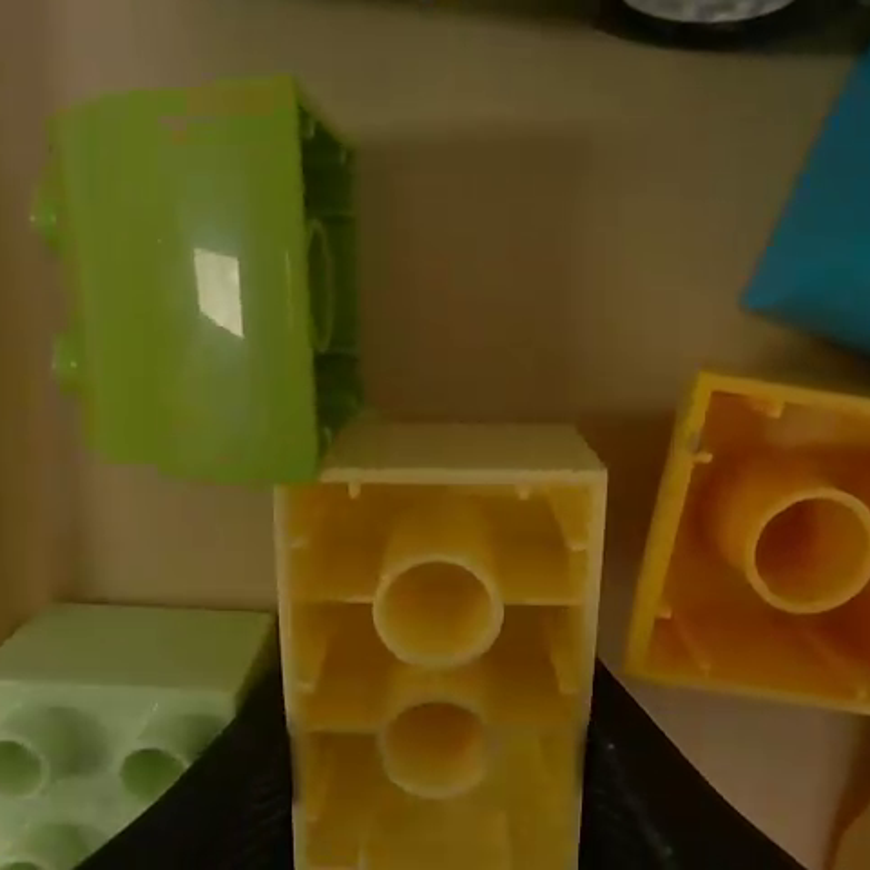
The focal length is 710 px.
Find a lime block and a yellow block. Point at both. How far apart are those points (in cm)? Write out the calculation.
Lime block: at (193, 292), depth ~ 6.3 cm
Yellow block: at (439, 635), depth ~ 7.0 cm
Gap in the image plane ~ 3.9 cm
Depth gap = 7.0 - 6.3 = 0.7 cm
Distance = sqrt(gap in the image plane**2 + depth gap**2) = sqrt(3.9**2 + 0.7**2) = 4.0 cm
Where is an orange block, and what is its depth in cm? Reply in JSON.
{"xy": [827, 542], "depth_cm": 8.1}
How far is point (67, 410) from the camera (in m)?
0.10
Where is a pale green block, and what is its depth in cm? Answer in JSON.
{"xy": [111, 709], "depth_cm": 8.4}
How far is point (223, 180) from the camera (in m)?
0.06
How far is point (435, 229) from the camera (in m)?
0.09
